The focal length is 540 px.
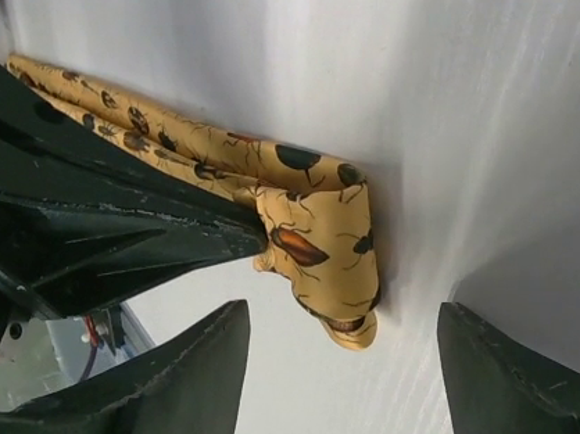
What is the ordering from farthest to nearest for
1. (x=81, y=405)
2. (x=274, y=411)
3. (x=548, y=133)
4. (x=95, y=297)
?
(x=274, y=411) → (x=95, y=297) → (x=548, y=133) → (x=81, y=405)

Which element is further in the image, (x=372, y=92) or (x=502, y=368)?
(x=372, y=92)

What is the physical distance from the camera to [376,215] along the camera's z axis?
160 mm

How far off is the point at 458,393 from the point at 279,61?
116mm

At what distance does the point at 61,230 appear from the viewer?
19.1 cm

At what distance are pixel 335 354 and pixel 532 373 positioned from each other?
124mm

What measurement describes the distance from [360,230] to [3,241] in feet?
0.384

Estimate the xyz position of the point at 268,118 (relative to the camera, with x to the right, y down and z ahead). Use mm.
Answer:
(-7, -34, 193)

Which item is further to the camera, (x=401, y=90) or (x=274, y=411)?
(x=274, y=411)

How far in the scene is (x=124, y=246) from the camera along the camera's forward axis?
0.643 ft

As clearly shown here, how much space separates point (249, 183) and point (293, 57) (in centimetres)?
5.2

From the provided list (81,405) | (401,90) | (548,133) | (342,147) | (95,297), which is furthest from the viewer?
(95,297)

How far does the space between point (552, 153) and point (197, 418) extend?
8.8 cm

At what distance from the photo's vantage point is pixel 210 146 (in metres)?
0.221

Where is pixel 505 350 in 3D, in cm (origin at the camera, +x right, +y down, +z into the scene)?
(4.1, 2.5, 9.9)

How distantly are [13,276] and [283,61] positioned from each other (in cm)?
11.4

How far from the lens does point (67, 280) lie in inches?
7.95

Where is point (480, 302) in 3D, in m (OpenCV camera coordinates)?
(0.049, 0.022, 0.136)

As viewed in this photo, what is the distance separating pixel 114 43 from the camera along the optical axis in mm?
295

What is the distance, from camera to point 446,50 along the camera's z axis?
12.2 centimetres

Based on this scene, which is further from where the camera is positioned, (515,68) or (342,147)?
(342,147)

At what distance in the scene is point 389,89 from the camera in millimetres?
141

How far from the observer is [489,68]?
0.114 metres
